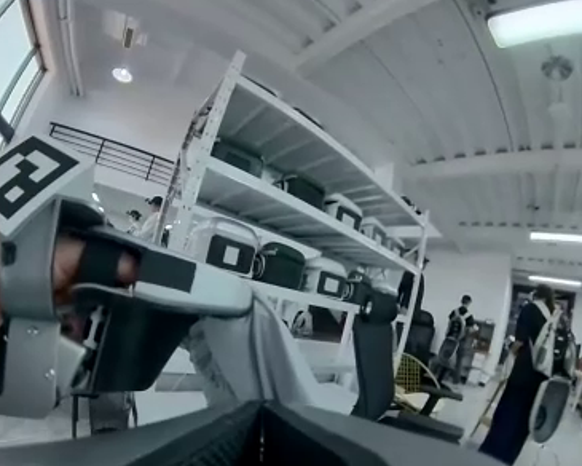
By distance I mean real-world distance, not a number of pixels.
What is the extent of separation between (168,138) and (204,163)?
5944 millimetres

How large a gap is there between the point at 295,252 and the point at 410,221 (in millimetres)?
1276

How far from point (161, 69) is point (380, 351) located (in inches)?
260.34

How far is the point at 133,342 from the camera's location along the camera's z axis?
0.125m

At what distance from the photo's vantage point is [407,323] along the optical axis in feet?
6.147

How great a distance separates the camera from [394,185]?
8.794 ft

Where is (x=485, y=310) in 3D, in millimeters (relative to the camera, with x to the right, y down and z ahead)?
(3970, 1381, 4053)

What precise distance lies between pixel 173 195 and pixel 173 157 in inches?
212.45

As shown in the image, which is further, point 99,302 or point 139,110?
point 139,110

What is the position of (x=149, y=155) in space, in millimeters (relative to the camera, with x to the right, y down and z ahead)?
(-3643, -2155, 5695)

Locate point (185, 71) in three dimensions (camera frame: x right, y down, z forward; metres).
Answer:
(-2.249, -3.757, 4.797)

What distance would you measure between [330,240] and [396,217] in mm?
778

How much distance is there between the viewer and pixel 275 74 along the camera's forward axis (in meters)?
1.883

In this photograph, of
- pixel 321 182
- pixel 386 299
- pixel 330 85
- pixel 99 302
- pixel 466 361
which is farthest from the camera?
pixel 466 361

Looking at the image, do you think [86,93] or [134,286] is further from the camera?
[86,93]

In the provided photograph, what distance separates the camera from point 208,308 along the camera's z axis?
0.426 ft

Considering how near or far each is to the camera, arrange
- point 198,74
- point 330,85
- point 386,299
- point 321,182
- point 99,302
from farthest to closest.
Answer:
1. point 198,74
2. point 330,85
3. point 321,182
4. point 386,299
5. point 99,302

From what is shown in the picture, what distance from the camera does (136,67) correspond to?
4.571 metres

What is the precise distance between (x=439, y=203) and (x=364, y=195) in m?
2.525

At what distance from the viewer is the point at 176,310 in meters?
0.121

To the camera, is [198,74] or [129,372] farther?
[198,74]

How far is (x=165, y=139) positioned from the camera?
221.34 inches

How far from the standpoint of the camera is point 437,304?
478.4cm
